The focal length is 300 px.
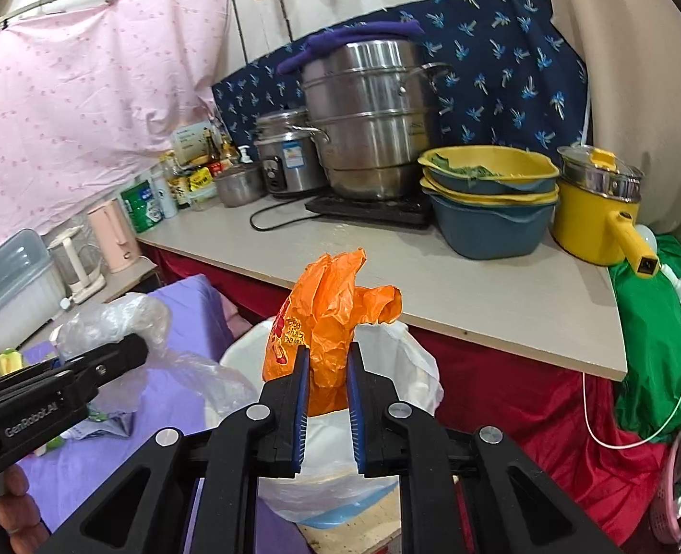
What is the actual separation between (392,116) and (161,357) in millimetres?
503

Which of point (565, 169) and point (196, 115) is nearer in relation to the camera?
point (565, 169)

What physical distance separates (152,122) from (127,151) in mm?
177

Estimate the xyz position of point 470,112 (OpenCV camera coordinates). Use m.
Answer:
(0.367, -0.460, 0.687)

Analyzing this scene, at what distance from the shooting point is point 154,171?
1055 millimetres

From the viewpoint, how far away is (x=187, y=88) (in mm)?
989

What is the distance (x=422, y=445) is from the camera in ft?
0.20

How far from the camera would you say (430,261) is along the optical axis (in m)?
0.45

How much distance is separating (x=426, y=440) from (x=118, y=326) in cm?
15.1

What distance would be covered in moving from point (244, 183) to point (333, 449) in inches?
32.58

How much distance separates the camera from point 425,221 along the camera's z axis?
50.9 centimetres

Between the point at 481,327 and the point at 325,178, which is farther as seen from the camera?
the point at 325,178

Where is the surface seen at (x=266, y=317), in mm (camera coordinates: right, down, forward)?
(-169, 93, 659)

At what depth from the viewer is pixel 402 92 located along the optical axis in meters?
0.43

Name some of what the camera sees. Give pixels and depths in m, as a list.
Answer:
- bin (403, 367): 0.338 m
- orange bag (327, 324): 0.118 m

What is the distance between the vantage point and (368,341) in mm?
391

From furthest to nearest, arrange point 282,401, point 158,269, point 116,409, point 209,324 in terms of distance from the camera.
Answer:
point 158,269 → point 209,324 → point 116,409 → point 282,401

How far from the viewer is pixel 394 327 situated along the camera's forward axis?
0.35 metres
